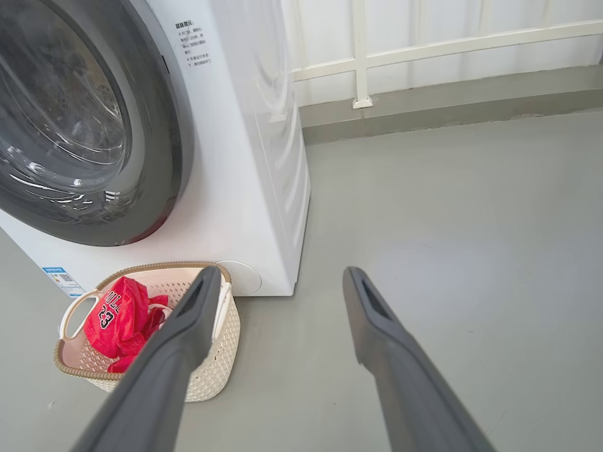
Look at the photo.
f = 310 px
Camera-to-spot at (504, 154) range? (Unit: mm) Around 946 mm
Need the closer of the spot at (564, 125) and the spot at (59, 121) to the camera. The spot at (59, 121)
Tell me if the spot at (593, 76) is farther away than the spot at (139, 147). Yes
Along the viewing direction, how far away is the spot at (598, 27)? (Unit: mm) Around 1012 mm
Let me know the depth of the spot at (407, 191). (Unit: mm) Around 893 mm
